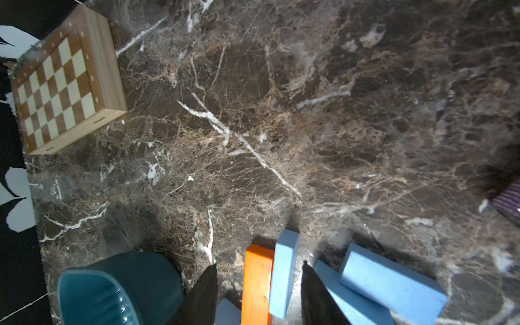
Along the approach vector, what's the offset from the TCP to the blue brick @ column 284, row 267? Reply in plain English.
Close to 1.5 inches.

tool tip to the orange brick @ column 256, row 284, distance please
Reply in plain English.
I'd put it at 3.9 inches.

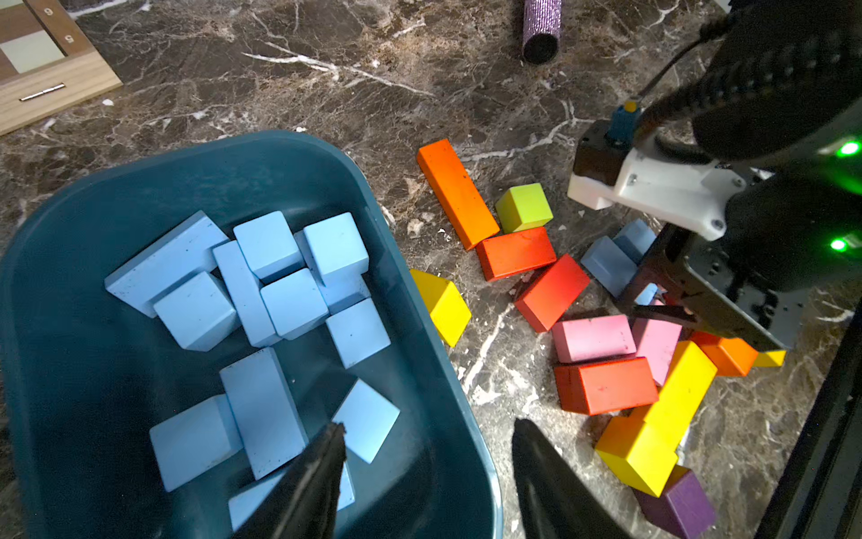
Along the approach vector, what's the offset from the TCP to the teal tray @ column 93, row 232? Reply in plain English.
Close to 3.3 inches.

